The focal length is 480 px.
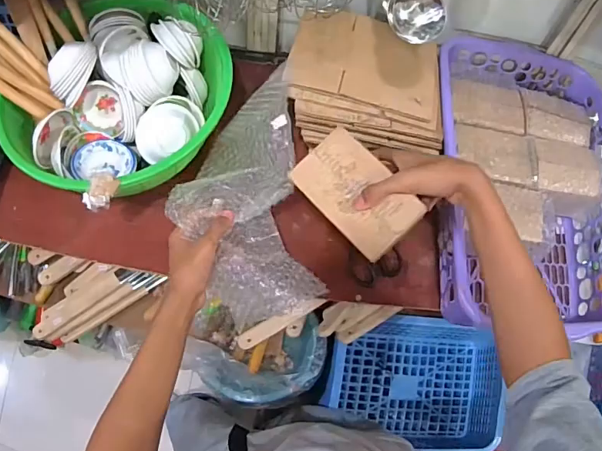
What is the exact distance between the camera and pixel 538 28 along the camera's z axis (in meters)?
0.678

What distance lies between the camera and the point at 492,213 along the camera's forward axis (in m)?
0.441

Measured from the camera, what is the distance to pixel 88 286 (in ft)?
3.145

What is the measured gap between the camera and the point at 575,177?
0.642 m

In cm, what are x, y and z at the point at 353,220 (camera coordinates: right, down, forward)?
(5.5, -0.5, 49.6)

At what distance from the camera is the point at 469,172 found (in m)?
0.454

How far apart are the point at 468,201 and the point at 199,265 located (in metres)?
0.302

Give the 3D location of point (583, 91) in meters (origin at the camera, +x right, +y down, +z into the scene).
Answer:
(0.509, -0.215, 0.710)

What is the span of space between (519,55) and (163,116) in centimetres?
59.7

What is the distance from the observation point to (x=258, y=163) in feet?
2.003

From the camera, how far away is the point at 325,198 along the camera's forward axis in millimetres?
505

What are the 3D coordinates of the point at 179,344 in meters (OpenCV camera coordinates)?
(-0.127, 0.130, 0.487)

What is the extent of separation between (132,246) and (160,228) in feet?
0.166

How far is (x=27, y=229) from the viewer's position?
646 mm

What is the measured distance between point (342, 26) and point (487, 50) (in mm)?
271

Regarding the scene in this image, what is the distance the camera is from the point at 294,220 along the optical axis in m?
0.683

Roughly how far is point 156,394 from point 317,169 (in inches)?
11.41
